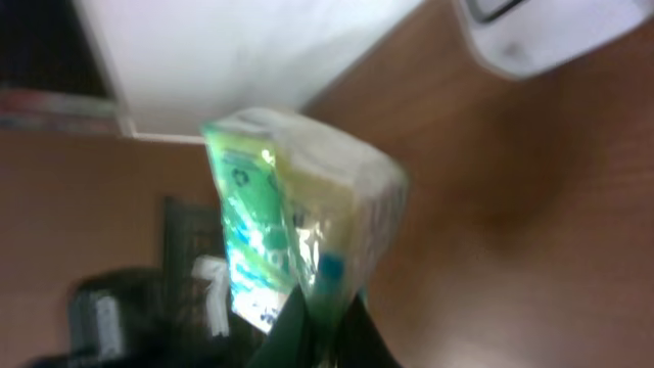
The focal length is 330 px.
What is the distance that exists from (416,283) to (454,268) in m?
0.056

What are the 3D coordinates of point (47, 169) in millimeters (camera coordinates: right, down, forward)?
(-575, -28, 682)

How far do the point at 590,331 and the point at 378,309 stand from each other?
0.231 metres

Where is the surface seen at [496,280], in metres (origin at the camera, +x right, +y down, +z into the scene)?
(0.145, 0.083, 0.278)

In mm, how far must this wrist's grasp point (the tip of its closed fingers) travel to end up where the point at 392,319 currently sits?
332

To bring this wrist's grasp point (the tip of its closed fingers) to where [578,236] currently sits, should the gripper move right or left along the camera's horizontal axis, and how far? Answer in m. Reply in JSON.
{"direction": "right", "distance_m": 0.175}

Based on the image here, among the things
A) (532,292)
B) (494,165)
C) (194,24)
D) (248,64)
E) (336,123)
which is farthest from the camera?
(336,123)

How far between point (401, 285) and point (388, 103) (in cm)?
21.3

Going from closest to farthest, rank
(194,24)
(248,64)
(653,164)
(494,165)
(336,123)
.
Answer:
(653,164) < (494,165) < (194,24) < (248,64) < (336,123)

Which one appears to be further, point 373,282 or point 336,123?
point 336,123

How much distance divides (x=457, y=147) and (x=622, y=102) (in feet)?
0.408

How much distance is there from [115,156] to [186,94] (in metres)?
0.310

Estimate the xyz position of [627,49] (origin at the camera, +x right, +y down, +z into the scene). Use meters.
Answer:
(0.187, -0.082, 0.202)

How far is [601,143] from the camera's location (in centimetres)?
21.4

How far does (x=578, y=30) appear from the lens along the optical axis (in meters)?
0.224

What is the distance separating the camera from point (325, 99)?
20.78 inches

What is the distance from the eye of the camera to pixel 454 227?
31.5 centimetres

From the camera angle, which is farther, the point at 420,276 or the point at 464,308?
the point at 420,276

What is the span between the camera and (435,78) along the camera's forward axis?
0.334 metres

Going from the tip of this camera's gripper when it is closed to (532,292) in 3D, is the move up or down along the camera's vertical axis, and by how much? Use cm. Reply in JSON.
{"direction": "down", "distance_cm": 4.9}

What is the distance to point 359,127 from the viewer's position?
0.449 meters

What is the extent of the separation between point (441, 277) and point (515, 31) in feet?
0.737

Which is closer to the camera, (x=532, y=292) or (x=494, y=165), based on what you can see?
(x=532, y=292)

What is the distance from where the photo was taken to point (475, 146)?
0.966 feet

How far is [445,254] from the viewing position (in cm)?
32.4

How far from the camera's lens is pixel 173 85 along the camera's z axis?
51.4 centimetres

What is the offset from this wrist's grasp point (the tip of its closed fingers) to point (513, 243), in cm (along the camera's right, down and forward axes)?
(15.3, 1.4, 17.0)
